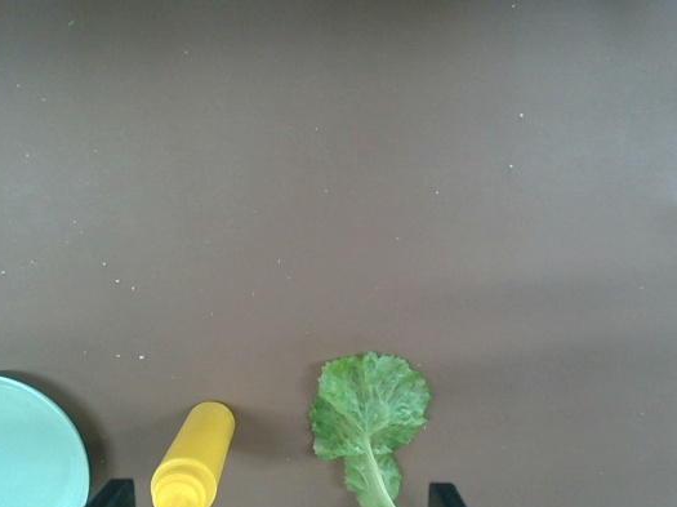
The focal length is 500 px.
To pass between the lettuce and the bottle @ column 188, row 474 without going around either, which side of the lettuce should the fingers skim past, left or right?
left

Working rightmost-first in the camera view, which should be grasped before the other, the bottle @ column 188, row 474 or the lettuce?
the lettuce

